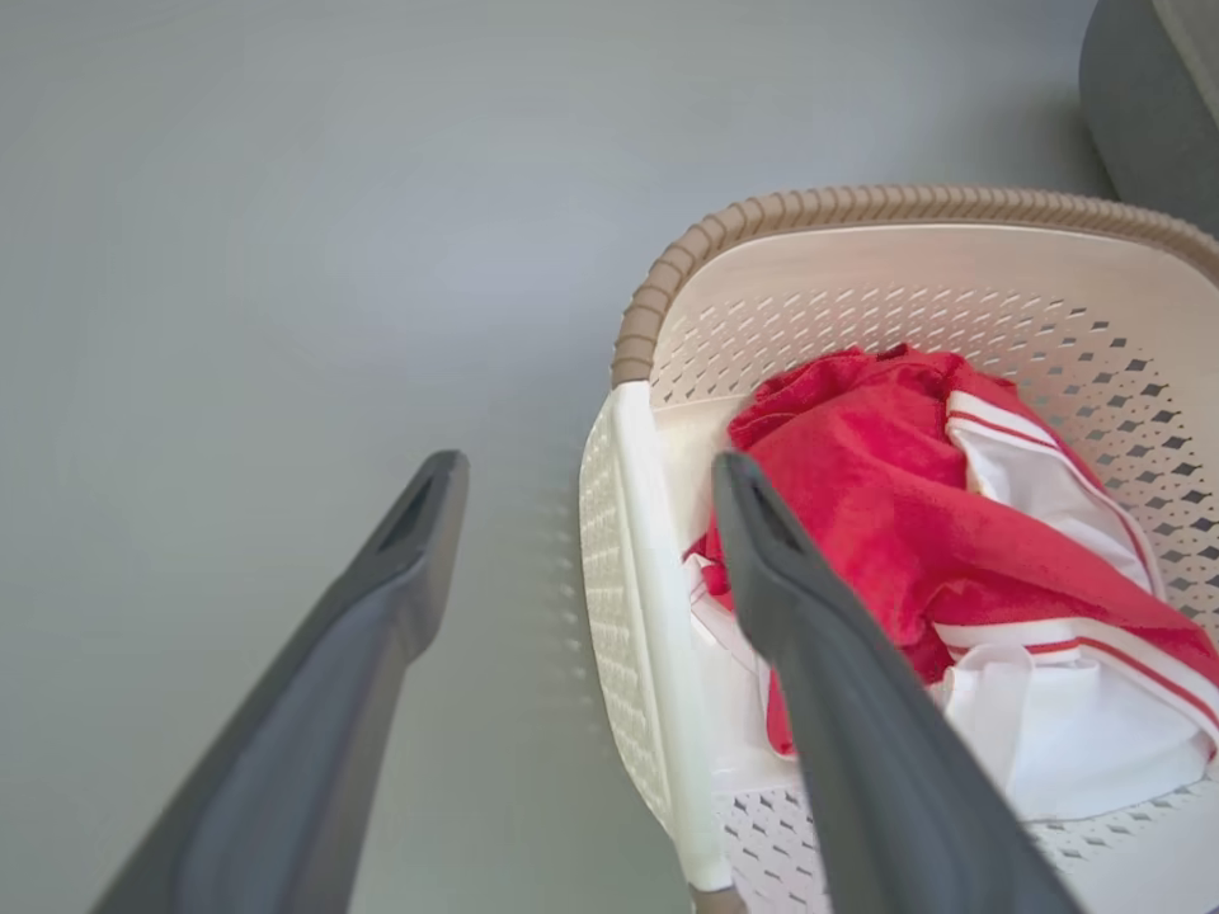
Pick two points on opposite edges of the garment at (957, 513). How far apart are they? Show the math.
Actual size ~ 18.2 cm
Edge pixels: (833, 353), (1170, 789)
Size in pixels = sqrt((1170 - 833)**2 + (789 - 353)**2) = 551 px
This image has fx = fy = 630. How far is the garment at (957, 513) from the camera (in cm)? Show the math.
Depth = focal length * actual size / size in pixels = 630 * 18.2 / 551 = 20.8 cm
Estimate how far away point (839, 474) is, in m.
0.21
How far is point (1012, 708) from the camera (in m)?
0.19
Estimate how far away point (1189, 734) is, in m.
0.19
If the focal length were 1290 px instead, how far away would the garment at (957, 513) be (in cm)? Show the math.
Depth = focal length * actual size / size in pixels = 1290 * 18.2 / 551 = 42.6 cm
